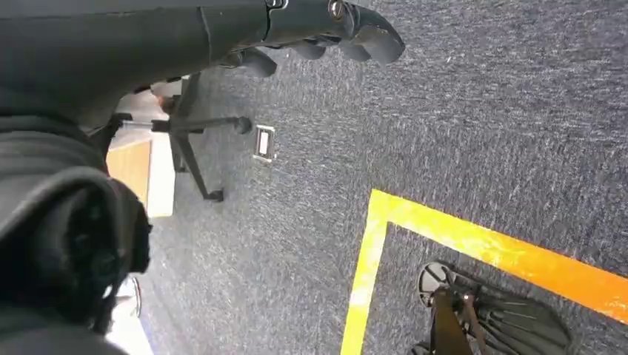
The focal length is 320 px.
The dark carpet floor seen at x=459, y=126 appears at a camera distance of 0.509m.
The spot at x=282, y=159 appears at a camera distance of 0.847m.
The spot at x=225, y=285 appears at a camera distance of 1.107m.
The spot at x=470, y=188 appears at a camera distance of 0.499m.
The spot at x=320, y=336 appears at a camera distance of 0.765m.
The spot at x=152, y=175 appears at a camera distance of 1.391m.
